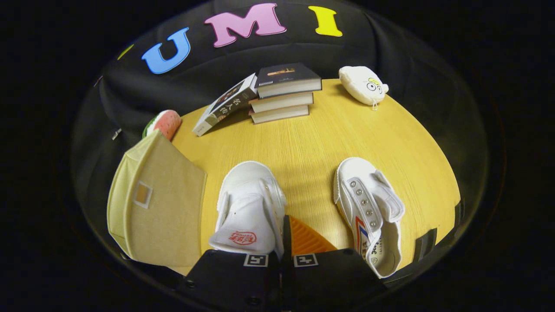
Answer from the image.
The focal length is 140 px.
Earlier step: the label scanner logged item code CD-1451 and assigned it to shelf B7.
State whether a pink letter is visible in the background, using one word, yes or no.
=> Yes
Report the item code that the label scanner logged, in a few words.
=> Item code CD-1451
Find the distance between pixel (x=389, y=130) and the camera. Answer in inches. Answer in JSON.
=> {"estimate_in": 11.5}
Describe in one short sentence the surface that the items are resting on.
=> The items are resting on a light wooden tabletop.
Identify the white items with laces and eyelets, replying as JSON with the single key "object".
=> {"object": "shoes"}
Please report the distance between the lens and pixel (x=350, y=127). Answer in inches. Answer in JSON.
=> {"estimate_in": 12.8}
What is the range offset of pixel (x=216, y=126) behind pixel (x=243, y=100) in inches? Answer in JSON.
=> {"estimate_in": 4.2}
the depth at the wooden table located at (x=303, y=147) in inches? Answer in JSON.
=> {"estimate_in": 12.3}
